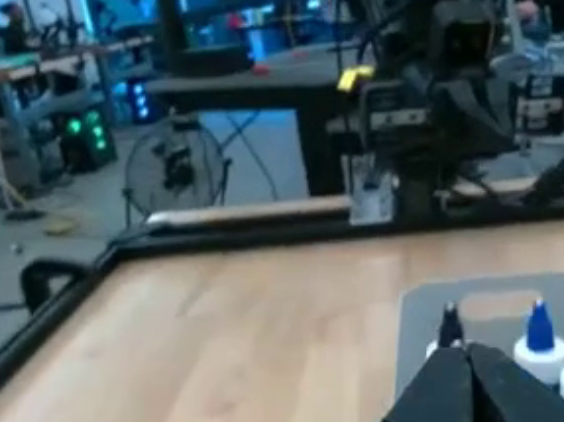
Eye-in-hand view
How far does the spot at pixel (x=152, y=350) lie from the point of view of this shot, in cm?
Around 58.1 centimetres

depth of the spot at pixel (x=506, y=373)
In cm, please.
Around 8.6 centimetres

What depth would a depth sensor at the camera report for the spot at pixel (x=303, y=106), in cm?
Around 114.8 centimetres

